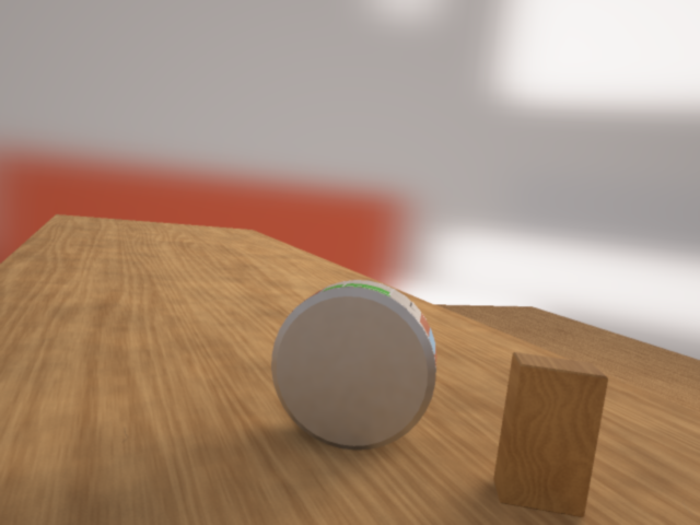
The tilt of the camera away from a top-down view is 83 deg.
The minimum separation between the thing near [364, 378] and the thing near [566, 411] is 34 millimetres.
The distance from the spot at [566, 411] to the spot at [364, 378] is 94 millimetres.
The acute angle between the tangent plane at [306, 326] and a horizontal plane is 90 deg.
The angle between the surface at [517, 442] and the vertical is 0 deg.
